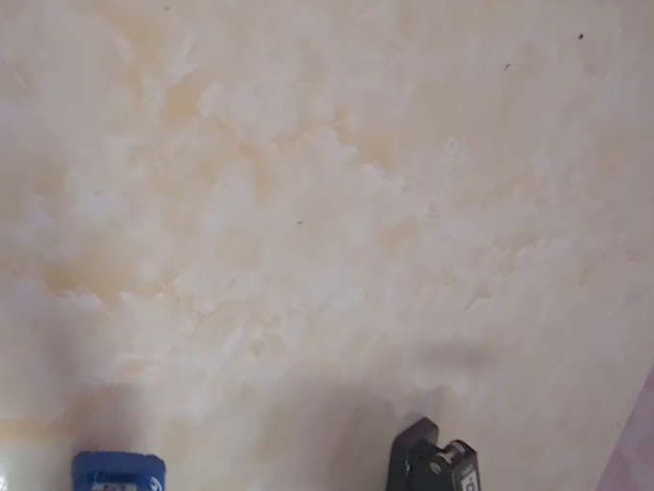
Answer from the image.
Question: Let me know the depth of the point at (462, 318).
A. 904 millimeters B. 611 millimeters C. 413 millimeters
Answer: C

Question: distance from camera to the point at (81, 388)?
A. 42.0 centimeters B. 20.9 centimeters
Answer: B

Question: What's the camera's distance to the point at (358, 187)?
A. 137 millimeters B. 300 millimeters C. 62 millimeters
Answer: B

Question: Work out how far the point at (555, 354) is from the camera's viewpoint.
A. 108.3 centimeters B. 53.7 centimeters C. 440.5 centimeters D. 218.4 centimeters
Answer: B

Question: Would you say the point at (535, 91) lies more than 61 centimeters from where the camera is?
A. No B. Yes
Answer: A

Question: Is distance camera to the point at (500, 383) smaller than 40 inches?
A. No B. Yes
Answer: B

